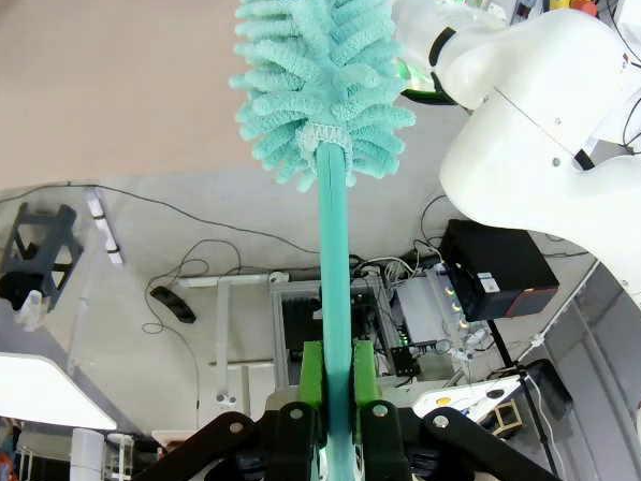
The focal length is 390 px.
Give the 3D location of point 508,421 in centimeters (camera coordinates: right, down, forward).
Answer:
(197.7, 189.7, 346.3)

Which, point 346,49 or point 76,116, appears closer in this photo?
point 346,49

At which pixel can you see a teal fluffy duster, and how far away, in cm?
[322, 85], 12.5 cm

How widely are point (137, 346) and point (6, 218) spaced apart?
128.7 cm

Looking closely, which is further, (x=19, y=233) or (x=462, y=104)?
(x=19, y=233)

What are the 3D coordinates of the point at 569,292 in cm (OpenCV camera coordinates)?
(208.9, 42.4, 278.7)

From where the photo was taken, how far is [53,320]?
215.1 centimetres

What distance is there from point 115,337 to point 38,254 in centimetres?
112.6

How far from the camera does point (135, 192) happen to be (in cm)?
159.4

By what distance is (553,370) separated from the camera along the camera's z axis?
1.733m

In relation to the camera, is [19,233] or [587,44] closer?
[587,44]

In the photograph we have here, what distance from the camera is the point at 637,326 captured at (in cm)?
221.8

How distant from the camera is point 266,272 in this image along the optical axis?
2.062 m

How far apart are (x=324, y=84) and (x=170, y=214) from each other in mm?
1727

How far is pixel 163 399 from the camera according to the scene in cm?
310.6

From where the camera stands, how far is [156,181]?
1575 millimetres

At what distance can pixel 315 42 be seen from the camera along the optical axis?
12.2 cm

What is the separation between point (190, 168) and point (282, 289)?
1.473 meters
